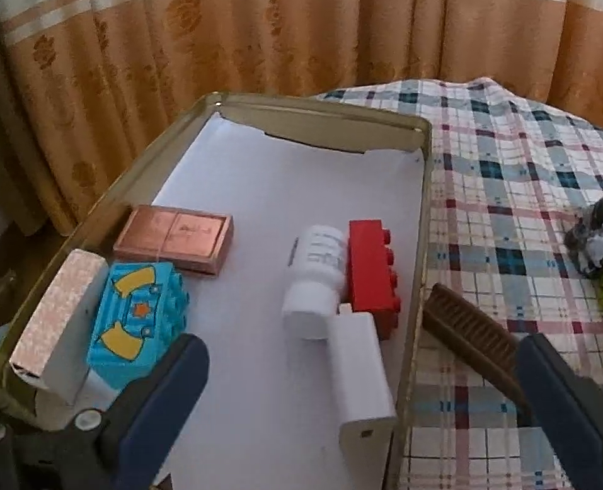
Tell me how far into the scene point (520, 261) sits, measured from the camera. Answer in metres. 0.237 m
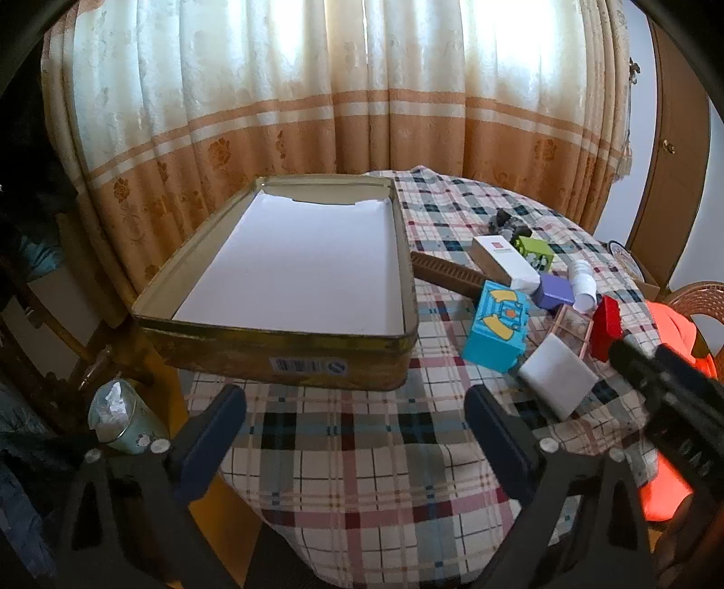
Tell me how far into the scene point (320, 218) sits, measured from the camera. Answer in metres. 0.336 m
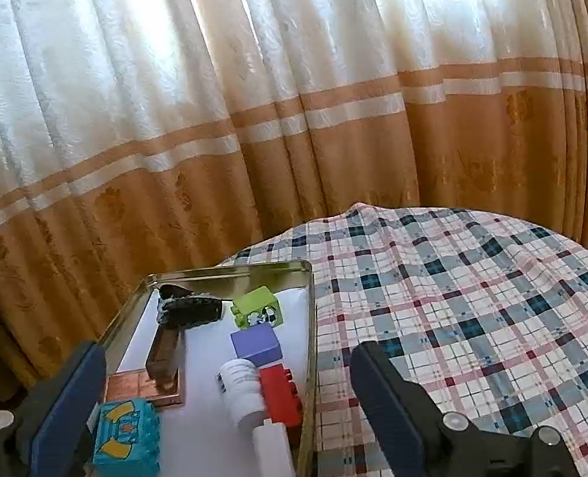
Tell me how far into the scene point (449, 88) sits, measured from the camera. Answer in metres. 0.670 m
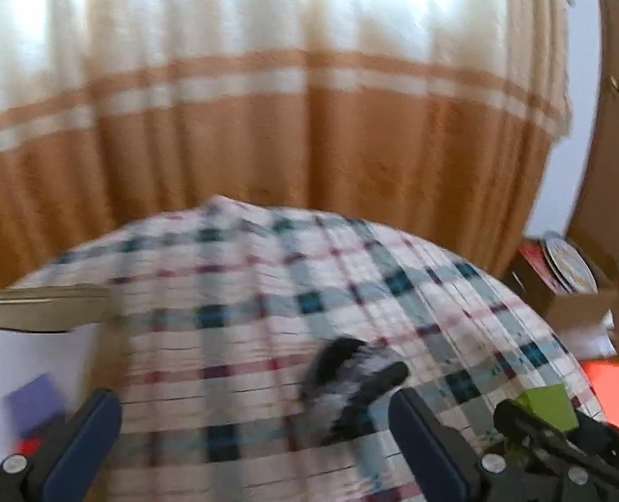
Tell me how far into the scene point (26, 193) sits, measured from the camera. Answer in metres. 0.407 m
